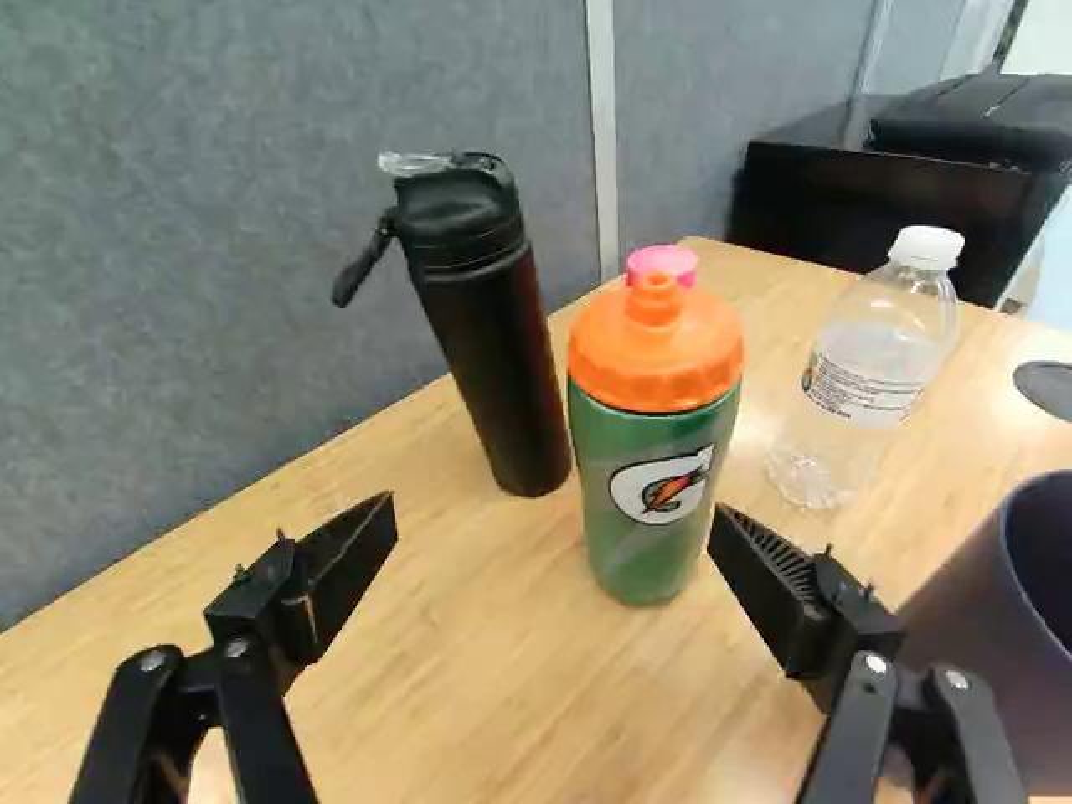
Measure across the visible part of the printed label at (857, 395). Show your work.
True size: about 3.0 cm
Edges: (851, 421), (863, 375)
Size in pixels = sqrt((863 - 851)^2 + (421 - 375)^2) = 48 px
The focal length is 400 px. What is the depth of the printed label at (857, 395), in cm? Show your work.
Depth = focal length * true size / size in pixels = 400 * 3.0 / 48 = 25.0 cm
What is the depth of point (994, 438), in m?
0.334
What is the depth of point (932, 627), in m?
0.146
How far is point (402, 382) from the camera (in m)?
0.499
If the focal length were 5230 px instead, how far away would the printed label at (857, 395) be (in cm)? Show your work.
Depth = focal length * true size / size in pixels = 5230 * 3.0 / 48 = 326.9 cm
